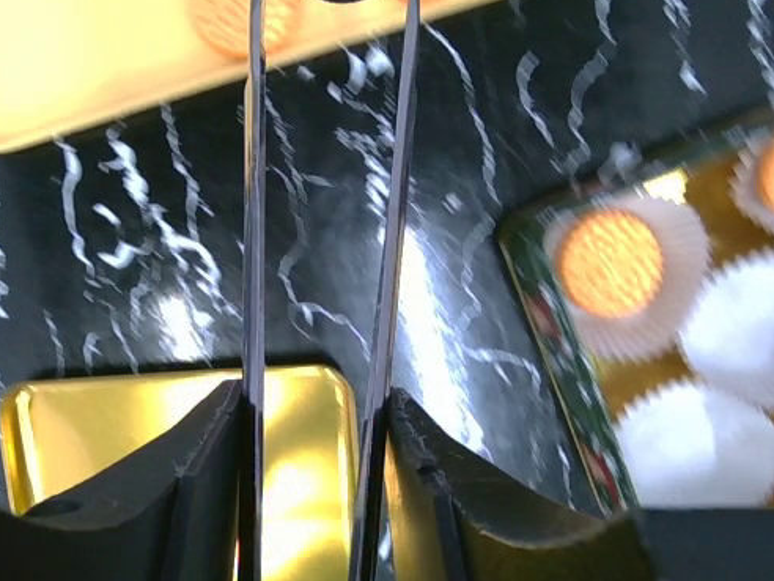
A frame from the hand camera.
Which direction, left or right, do you sweep the round orange cookie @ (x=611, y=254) to get it farther from the gripper, as the camera sees it?
Right

Would pulling the round orange cookie to the right bring it closer to the centre of the photo?
No

Gust hitting the yellow tray @ (x=27, y=41) on its outward-facing side: would it move left or right in the photo?
Right

